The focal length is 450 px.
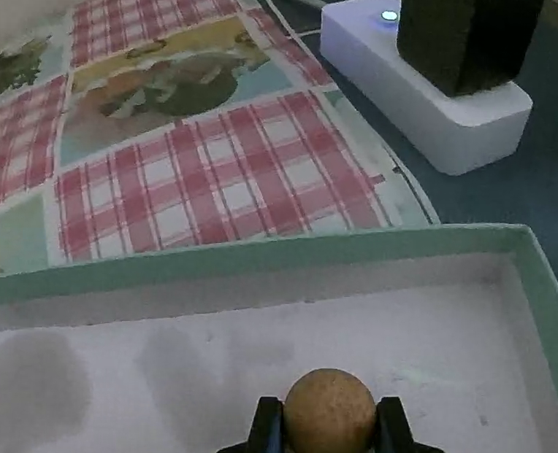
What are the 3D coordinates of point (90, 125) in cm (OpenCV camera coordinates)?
(-9.5, -5.4, 21.0)

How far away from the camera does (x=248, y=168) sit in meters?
0.175

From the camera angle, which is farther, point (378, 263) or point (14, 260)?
point (14, 260)

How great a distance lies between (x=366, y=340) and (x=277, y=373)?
29mm

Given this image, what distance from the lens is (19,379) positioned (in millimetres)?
136

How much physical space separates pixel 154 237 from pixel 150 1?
9.47 inches

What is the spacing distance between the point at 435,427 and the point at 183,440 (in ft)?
0.247

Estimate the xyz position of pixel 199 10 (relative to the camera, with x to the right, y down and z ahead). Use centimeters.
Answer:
(-5.8, -15.4, 28.8)

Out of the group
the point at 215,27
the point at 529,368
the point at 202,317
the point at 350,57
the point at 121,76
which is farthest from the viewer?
the point at 215,27

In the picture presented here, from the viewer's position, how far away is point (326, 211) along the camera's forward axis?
0.527ft

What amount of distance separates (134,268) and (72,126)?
0.398 ft

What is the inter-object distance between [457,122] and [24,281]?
0.166m

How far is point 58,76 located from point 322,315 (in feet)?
0.804

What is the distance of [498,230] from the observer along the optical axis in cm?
12.3

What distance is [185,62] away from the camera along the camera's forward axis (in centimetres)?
24.1

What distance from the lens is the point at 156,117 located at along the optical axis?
8.01 inches

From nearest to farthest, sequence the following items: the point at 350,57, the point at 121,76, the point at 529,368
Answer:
the point at 529,368, the point at 350,57, the point at 121,76

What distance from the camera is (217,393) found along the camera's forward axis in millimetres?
128

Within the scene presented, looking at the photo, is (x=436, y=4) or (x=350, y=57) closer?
(x=436, y=4)

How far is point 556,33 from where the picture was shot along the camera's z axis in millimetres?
258

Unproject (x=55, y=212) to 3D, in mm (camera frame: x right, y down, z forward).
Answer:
(-96, -9, 175)

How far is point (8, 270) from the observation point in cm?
16.3

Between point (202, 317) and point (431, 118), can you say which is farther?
point (431, 118)
